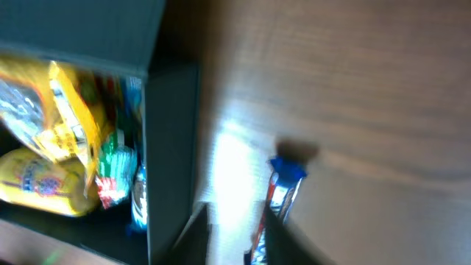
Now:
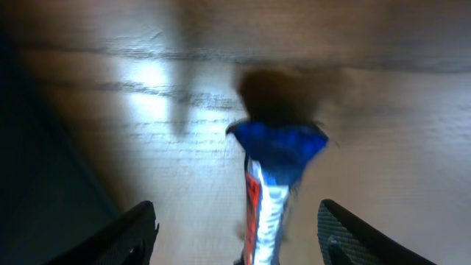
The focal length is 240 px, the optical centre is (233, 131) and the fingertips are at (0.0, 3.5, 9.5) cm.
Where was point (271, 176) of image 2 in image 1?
[281, 182]
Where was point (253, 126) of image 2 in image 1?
[278, 161]
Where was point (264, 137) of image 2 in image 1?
[281, 166]
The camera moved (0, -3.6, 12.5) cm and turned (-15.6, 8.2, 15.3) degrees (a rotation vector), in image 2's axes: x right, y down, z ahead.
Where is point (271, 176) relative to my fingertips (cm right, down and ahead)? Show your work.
Same point in image 1: (281, 182)
Lens distortion: small
With the camera's turn undone = (281, 182) rotated by (15.6, -8.2, -15.3) degrees = (249, 107)
Parallax in y = 107 - 176 = -69 px
Pixels from centre = 107 - 131 = -24 px
Depth = (focal length * move down - pixels from centre * move ahead) / parallax = (240 * (-3.6) - (-24) * 12.5) / (-69) = (-864 - (-300)) / (-69) = -564 / (-69) = 8.2 cm
Right of the camera = (x - centre x) * depth / focal length = (271 - 233) * 8.2 / 240 = 1.3 cm
Down from the camera = (y - centre y) * depth / focal length = (176 - 131) * 8.2 / 240 = 1.5 cm
From the fingertips = (right, down, depth) - fingertips = (1.3, 1.5, 8.2) - (0.0, 3.5, 9.5) = (1.3, -2.0, -1.3) cm
Between the fingers? no
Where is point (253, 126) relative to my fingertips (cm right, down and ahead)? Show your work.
Same point in image 1: (278, 161)
Lens distortion: small
With the camera's turn undone = (278, 161) rotated by (15.6, -8.2, -15.3) degrees = (241, 88)
Parallax in y = 88 - 126 = -38 px
Pixels from centre = 88 - 131 = -43 px
Depth = (focal length * move down - pixels from centre * move ahead) / parallax = (240 * (-3.6) - (-43) * 12.5) / (-38) = (-864 - (-537.5)) / (-38) = -326.5 / (-38) = 8.6 cm
Right of the camera = (x - centre x) * depth / focal length = (253 - 233) * 8.6 / 240 = 0.7 cm
Down from the camera = (y - centre y) * depth / focal length = (126 - 131) * 8.6 / 240 = -0.2 cm
From the fingertips = (right, down, depth) - fingertips = (0.7, -0.2, 8.6) - (0.0, 3.5, 9.5) = (0.7, -3.7, -0.9) cm
Between the fingers? no
